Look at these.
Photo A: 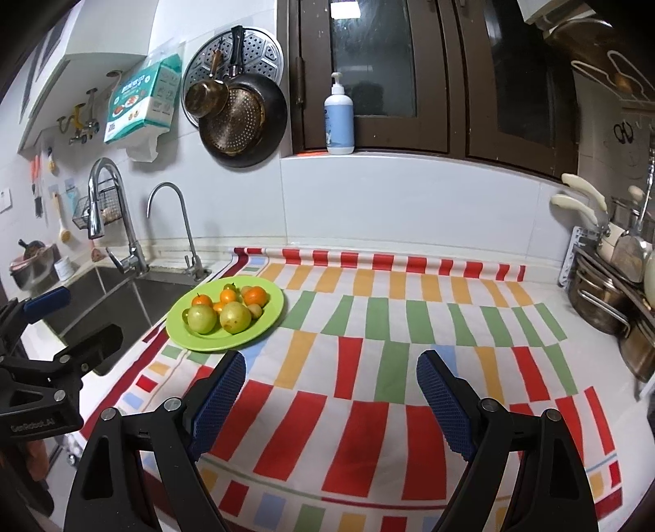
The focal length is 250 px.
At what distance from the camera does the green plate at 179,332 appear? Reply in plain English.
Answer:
36 centimeters.
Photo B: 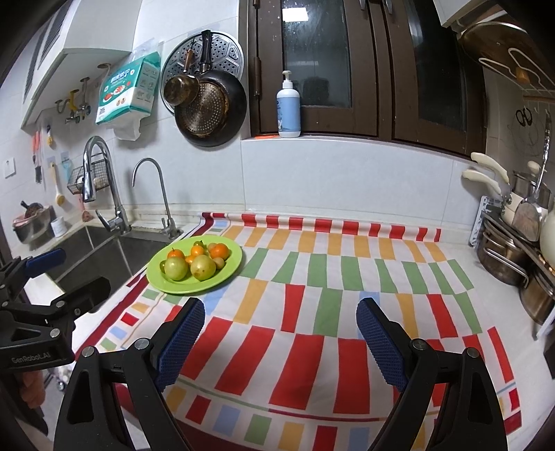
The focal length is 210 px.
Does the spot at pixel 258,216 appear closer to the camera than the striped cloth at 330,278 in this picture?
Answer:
no
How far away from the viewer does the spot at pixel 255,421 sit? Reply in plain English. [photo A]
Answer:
25 centimeters, roughly.
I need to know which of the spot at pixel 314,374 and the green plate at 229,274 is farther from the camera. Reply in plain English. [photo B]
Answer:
The green plate at 229,274.
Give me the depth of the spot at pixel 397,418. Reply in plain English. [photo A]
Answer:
Depth: 24 centimeters.
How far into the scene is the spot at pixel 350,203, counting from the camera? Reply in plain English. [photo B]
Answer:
Around 54 centimeters.
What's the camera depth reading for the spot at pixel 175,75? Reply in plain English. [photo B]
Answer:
Close to 45 centimeters.
